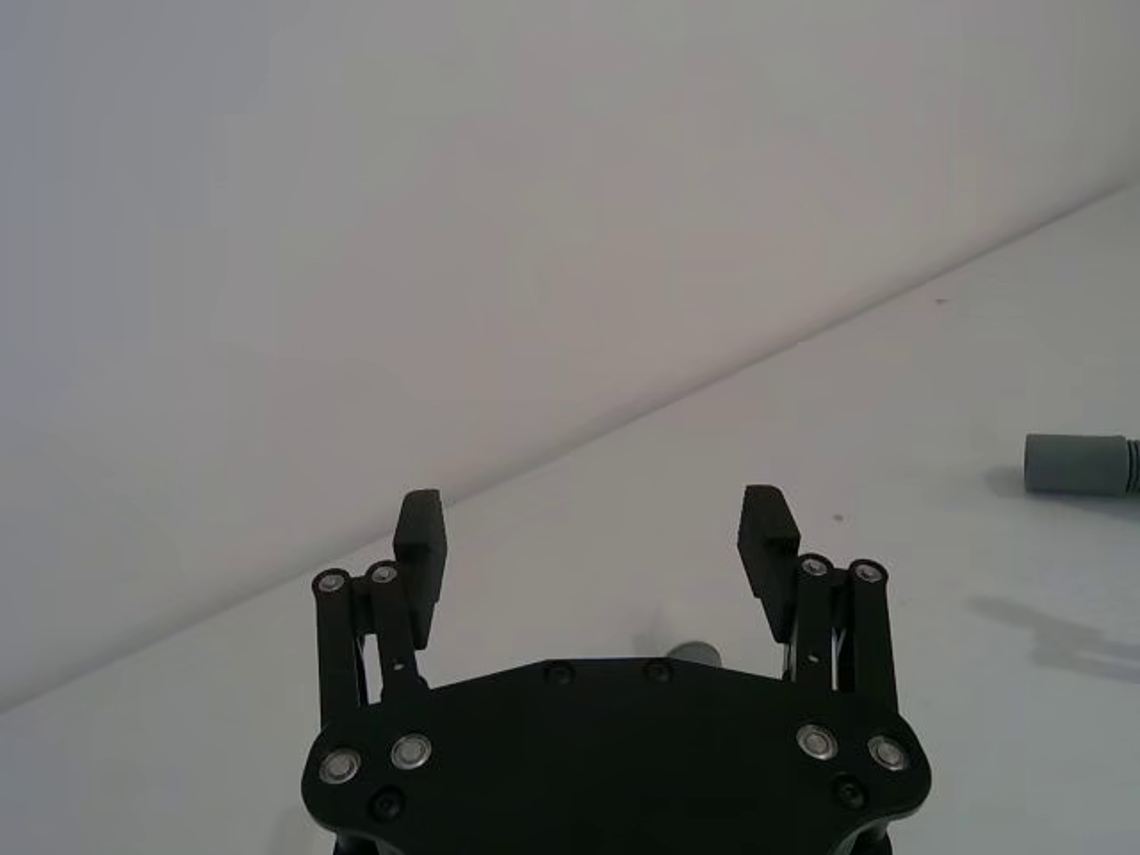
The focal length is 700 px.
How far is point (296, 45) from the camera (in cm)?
35.6
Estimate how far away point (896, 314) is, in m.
0.566
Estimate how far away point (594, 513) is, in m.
0.444
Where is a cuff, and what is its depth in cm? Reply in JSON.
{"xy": [1078, 464], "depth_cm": 34.4}
